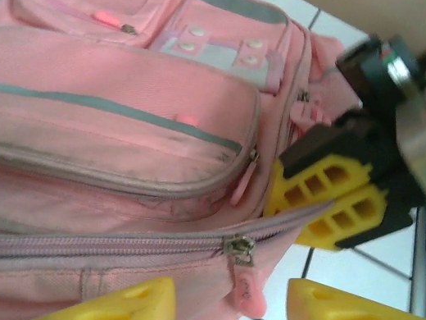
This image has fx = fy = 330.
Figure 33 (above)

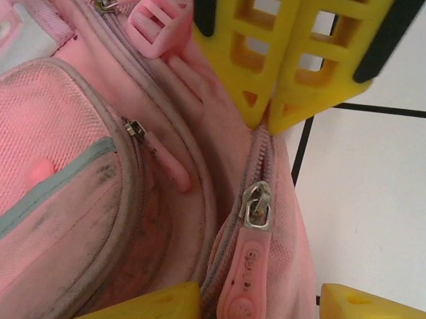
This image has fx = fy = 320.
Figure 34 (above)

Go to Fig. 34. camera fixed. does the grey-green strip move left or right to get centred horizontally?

right

